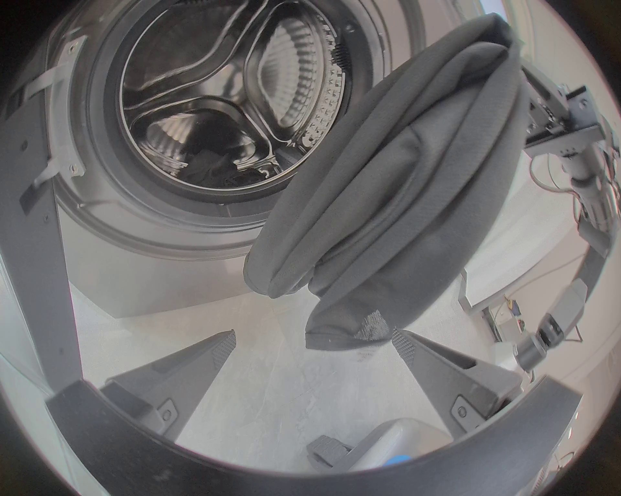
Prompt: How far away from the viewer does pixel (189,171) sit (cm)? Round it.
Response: It's roughly 29 centimetres from the lens.

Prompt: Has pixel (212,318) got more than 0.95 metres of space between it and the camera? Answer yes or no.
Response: no

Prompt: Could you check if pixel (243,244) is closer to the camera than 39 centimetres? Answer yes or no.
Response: yes

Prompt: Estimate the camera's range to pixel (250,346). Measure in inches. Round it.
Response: Its depth is about 16 inches.

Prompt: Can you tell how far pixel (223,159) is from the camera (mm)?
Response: Pixel (223,159) sits about 318 millimetres away.

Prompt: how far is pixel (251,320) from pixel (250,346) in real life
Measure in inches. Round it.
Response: Somewhere around 3 inches.

